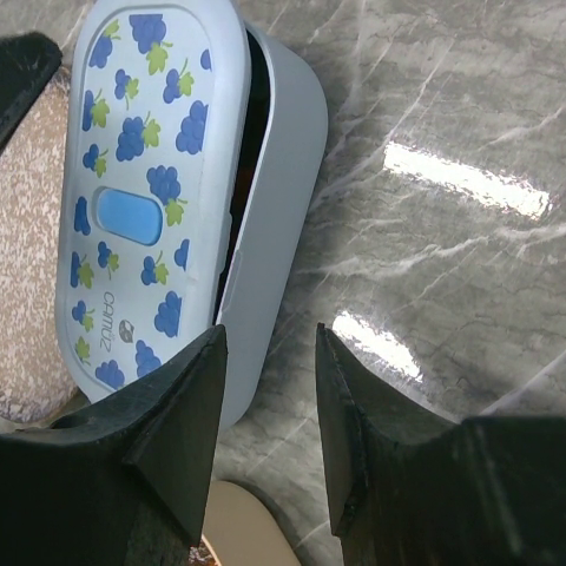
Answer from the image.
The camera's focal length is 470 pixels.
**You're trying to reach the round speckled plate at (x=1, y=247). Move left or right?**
Relative to the gripper, the round speckled plate at (x=1, y=247) is on the left.

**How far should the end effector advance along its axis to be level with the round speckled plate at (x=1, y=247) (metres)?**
Projected onto the approach axis, the distance from the fingertips to the round speckled plate at (x=1, y=247) comes to 0.184m.

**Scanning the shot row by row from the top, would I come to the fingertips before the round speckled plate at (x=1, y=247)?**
No.

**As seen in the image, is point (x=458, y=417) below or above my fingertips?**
In the image, point (x=458, y=417) is below the fingertips.

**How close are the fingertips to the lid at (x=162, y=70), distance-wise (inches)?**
Measured from the fingertips, the lid at (x=162, y=70) is 4.4in away.

